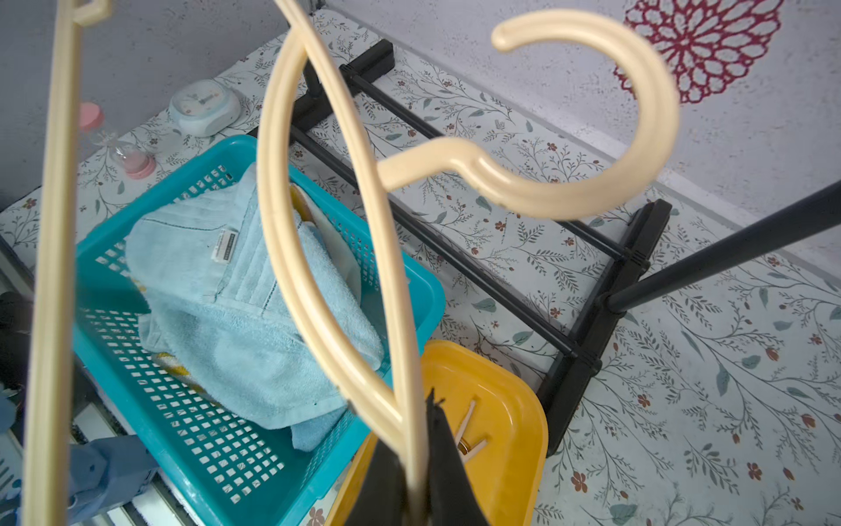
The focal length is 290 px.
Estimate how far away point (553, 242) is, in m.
0.457
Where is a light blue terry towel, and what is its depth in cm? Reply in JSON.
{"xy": [220, 322], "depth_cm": 30.3}
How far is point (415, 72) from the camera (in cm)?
60.9
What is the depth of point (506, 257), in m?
0.446
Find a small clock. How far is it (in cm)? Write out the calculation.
Position in the image: (206, 108)
Opposite edges: (175, 123), (233, 92)
Apparent size = √((233 − 175)² + (123 − 92)²) = 66 px
Real size ≈ 10.7 cm
Depth = focal length × real size ÷ apparent size = 290 × 10.7 ÷ 66 = 47.0 cm
